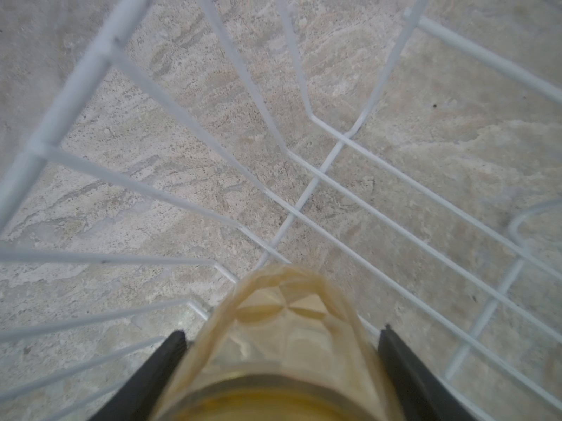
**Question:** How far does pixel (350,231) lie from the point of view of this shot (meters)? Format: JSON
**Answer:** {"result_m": 0.156}

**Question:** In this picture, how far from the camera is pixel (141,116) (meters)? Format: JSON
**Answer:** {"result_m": 0.180}

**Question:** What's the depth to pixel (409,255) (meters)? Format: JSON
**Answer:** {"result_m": 0.151}

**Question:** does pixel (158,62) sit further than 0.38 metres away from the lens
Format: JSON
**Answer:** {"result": false}

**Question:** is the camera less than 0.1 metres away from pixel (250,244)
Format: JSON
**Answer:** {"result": false}

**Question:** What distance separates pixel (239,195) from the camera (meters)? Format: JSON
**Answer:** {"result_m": 0.166}

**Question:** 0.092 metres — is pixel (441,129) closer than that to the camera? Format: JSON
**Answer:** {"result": false}

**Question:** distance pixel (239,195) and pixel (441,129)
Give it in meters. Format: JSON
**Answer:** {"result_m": 0.142}

